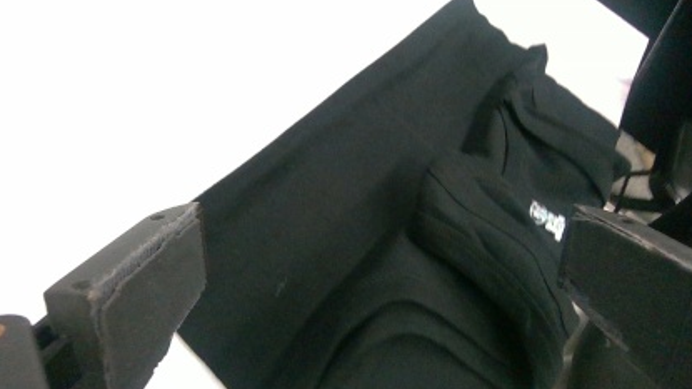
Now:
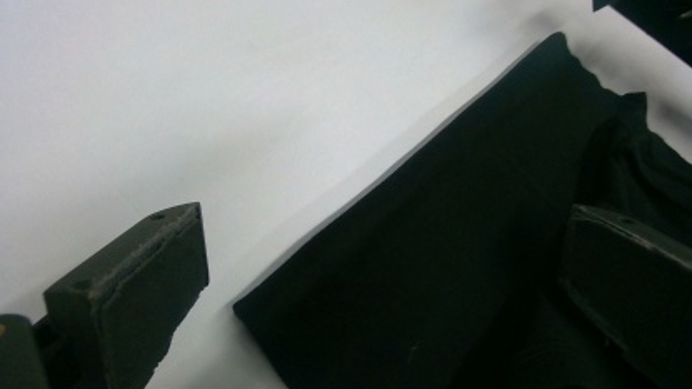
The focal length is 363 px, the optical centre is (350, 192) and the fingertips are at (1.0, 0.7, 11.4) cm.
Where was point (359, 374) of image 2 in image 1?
[231, 308]
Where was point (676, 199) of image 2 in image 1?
[551, 141]
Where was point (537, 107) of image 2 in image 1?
[433, 67]
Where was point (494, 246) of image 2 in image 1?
[370, 196]
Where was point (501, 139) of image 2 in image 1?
[389, 100]
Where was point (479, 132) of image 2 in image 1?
[366, 96]
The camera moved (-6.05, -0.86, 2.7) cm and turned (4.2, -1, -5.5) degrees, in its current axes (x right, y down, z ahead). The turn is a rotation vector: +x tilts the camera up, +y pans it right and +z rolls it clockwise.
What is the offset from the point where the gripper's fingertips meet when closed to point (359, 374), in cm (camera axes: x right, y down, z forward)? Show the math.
In image 1: (231, 308)
Lens distortion: small
Without the rotation = (231, 308) rotated by (-4.2, 1, 5.5) degrees = (223, 325)
Disparity in x = 223 − 359 = -136 px
Pixels from centre = 223 − 350 = -127 px
Depth = (focal length × move right − pixels from centre × move ahead) / disparity = (363 × (-6.05) − (-127) × 2.7) / (-136) = (-2196.15 − (-342.9)) / (-136) = -1853.25 / (-136) = 13.6 cm
Right of the camera = (x − centre x) × depth / focal length = (359 − 350) × 13.6 / 363 = 0.3 cm
Down from the camera = (y − centre y) × depth / focal length = (374 − 192) × 13.6 / 363 = 6.8 cm
Offset = (right, down, depth) − fingertips = (0.3, 6.8, 13.6) − (1.0, 0.7, 11.4) = (-0.7, 6.1, 2.2) cm
Between the fingers? no
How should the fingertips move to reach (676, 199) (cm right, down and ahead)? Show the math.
In image 1: (551, 141)
Lens distortion: small
Without the rotation = (551, 141) rotated by (-4.2, 1, 5.5) degrees = (561, 187)
Disparity in x = 561 − 676 = -115 px
Pixels from centre = 561 − 350 = 211 px
Depth = (focal length × move right − pixels from centre × move ahead) / disparity = (363 × (-6.05) − 211 × 2.7) / (-115) = (-2196.15 − 569.7) / (-115) = -2765.85 / (-115) = 24.1 cm
Right of the camera ≈ 21.9 cm
Down from the camera ≈ 0.5 cm
Offset = (right, down, depth) − fingertips = (21.9, 0.5, 24.1) − (1.0, 0.7, 11.4) = (20.9, -0.2, 12.7) cm
Between the fingers? no
